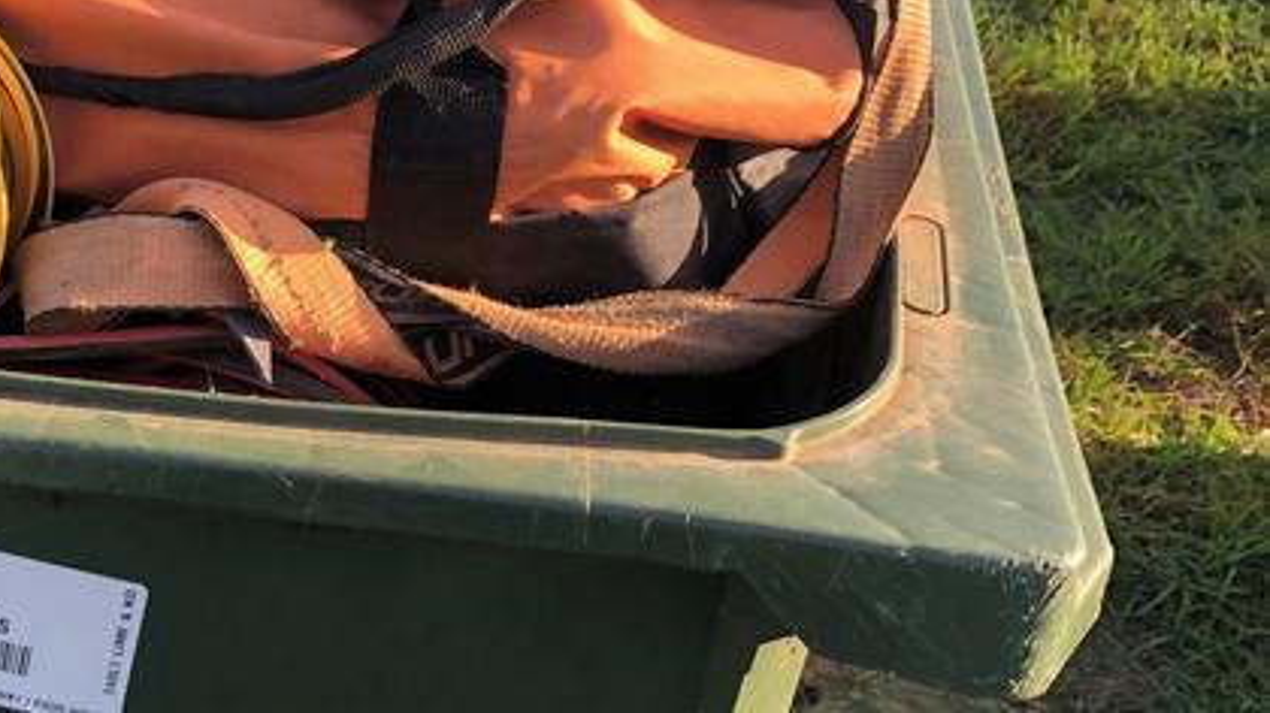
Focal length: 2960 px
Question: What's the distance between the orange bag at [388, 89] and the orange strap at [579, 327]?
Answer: 12.0 cm

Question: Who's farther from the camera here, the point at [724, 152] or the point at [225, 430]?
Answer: the point at [724, 152]

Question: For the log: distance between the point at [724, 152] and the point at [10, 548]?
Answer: 34.9 cm

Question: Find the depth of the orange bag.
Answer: 117.1 cm

